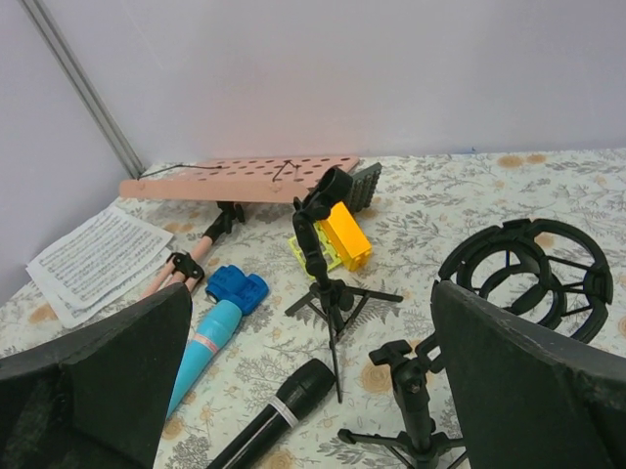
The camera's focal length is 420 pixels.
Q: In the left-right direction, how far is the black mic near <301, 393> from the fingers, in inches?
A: 0.4 in to the left
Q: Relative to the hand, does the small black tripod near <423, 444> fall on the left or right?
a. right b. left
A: a.
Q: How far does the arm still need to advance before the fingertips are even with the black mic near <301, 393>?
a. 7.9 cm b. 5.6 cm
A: a.
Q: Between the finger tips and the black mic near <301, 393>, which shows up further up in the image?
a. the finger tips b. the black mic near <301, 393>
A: a.
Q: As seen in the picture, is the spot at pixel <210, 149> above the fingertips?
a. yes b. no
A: a.
